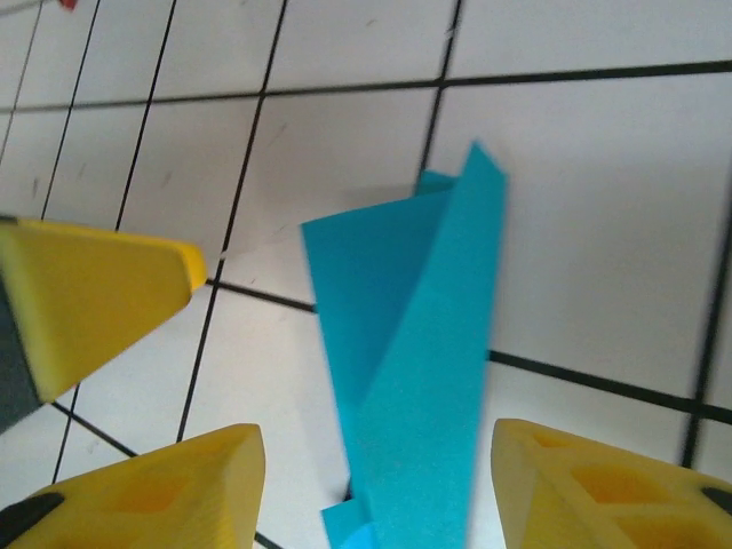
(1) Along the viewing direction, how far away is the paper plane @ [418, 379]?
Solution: 13.1 centimetres.
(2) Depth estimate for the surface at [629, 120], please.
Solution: 14.4 centimetres.
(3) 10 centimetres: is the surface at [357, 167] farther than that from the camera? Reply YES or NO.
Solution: YES.
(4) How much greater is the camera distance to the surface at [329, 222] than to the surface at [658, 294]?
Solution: 2.8 centimetres.
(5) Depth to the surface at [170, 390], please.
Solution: 23.4 centimetres.
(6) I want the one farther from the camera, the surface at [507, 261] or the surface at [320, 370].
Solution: The surface at [320, 370].
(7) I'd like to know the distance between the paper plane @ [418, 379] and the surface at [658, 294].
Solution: 7.6 centimetres.
